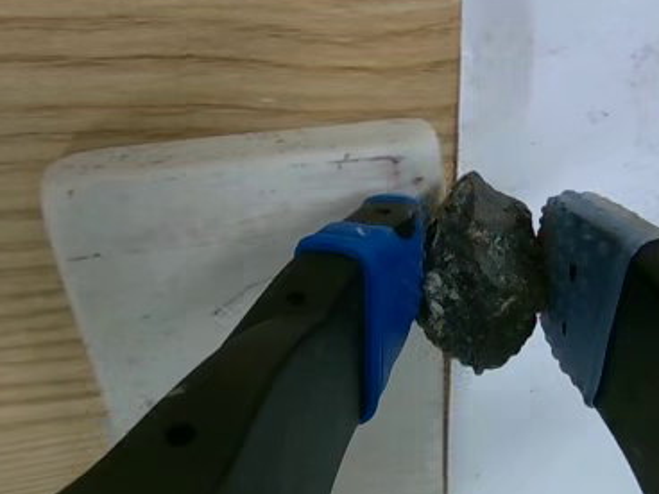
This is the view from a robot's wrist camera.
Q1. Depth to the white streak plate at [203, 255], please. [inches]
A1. It's about 4.5 in away.

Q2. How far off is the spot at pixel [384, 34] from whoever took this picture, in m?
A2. Depth: 0.111 m.

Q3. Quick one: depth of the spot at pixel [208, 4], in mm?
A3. About 106 mm from the camera.

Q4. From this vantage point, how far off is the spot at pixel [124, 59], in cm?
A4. Estimated at 10.8 cm.

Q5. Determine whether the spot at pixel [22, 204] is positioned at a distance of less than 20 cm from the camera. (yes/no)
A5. Yes.

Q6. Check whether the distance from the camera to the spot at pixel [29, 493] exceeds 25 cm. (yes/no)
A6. No.

